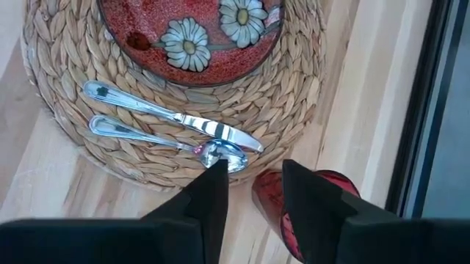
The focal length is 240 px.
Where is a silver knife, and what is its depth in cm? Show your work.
Location: (98, 90)
Opposite edges: (84, 86), (259, 142)
Size in pixels = √((259 - 84)² + (142 - 86)²) = 184 px
True size ≈ 21.0 cm
Distance = focal length · true size / size in pixels = 240 · 21.0 / 184 = 27.4 cm
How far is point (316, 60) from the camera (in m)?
0.33
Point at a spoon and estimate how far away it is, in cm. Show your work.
Location: (216, 149)
Opposite edges: (89, 125), (247, 161)
Size in pixels = √((247 - 89)² + (161 - 125)²) = 162 px
True size ≈ 17.8 cm
Distance = focal length · true size / size in pixels = 240 · 17.8 / 162 = 26.4 cm
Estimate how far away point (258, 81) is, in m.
0.31
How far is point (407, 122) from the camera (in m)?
0.38
